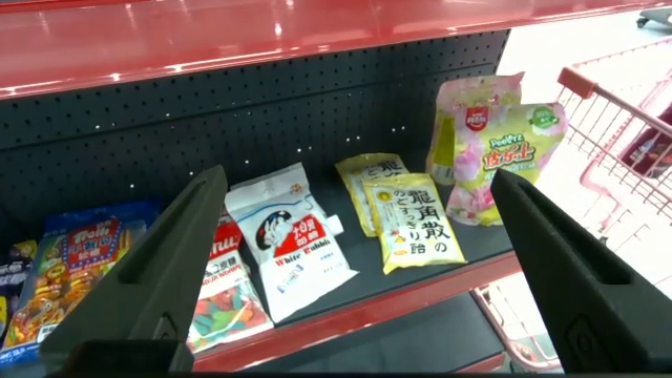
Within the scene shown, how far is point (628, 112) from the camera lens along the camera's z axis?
0.49 m

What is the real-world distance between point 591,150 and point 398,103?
32.5 cm

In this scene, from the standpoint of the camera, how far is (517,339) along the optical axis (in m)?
0.81

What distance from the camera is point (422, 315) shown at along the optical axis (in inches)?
33.44

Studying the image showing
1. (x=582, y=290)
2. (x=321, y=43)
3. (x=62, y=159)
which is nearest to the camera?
(x=582, y=290)

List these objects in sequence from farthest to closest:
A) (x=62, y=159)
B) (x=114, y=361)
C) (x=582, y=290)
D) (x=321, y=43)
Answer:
(x=62, y=159) > (x=321, y=43) > (x=582, y=290) > (x=114, y=361)

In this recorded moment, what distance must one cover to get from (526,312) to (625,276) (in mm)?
907

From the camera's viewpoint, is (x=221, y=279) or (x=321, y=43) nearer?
(x=321, y=43)

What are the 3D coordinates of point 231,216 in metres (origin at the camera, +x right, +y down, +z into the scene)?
(-0.158, 0.030, 0.528)

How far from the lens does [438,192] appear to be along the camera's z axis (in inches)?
24.32

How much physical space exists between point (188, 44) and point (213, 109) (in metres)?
0.37

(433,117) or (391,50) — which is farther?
(433,117)

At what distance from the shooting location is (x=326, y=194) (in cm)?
61.7

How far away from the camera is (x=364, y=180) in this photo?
62.0 centimetres

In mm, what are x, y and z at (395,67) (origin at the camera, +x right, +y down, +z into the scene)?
(102, -220, 584)

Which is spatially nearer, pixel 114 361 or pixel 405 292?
pixel 114 361

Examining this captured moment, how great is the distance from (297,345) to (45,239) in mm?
405

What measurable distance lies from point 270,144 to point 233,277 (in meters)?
0.24

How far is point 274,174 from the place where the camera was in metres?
0.57

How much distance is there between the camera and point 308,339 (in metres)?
0.48

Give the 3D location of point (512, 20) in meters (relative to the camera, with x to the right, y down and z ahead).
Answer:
(0.113, -0.113, 0.218)

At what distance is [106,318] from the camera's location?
70 mm

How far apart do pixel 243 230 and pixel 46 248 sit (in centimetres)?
28.5
